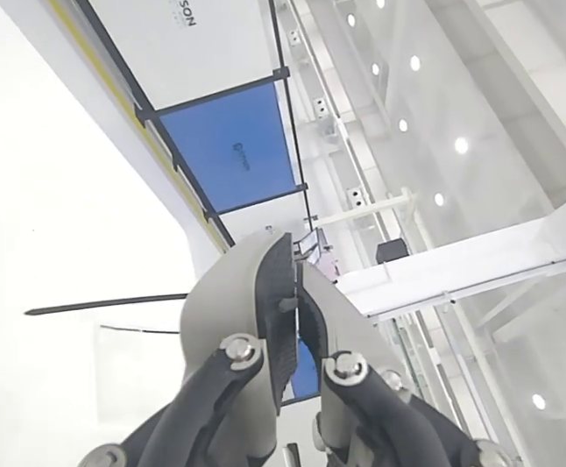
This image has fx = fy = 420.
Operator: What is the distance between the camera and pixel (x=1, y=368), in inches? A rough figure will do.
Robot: 10 inches
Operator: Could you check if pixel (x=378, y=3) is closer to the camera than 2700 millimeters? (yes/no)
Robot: No
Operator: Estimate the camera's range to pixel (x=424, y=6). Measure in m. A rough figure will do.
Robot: 4.33 meters
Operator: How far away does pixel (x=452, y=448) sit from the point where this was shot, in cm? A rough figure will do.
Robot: 7 centimeters
